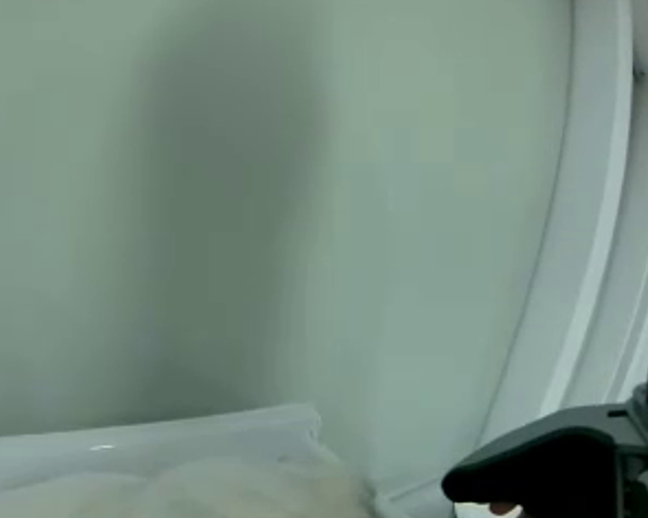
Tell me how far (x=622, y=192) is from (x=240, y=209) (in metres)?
2.047

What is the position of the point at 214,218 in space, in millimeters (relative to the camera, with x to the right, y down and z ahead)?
(-134, -53, 418)

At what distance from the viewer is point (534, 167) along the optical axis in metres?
0.847

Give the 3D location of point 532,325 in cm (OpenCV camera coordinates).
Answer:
(63.0, 16.9, 88.5)

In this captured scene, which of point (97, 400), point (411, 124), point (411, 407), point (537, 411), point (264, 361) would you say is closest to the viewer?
point (97, 400)

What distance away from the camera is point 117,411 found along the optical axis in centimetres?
35.0

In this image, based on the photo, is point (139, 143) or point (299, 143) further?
point (299, 143)

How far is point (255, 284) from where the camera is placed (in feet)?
1.483

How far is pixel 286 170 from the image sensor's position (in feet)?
1.532

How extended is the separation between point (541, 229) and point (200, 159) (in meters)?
0.940

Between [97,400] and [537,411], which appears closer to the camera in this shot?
[97,400]

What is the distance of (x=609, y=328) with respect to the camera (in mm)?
1413

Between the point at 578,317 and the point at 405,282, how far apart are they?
2.108 feet

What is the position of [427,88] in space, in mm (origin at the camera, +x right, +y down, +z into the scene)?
(176, -315, 595)

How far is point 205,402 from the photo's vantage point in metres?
0.414

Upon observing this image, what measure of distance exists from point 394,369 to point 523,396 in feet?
1.813

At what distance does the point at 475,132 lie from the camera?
2.247 ft

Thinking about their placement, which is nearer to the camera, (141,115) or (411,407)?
(141,115)

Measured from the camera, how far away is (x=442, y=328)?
2.277 ft

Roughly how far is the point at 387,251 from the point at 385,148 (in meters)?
0.170

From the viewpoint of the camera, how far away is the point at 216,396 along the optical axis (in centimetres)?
42.3

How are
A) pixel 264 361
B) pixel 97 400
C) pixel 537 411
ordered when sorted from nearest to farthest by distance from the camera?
pixel 97 400 < pixel 264 361 < pixel 537 411

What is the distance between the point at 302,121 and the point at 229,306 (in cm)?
26.8
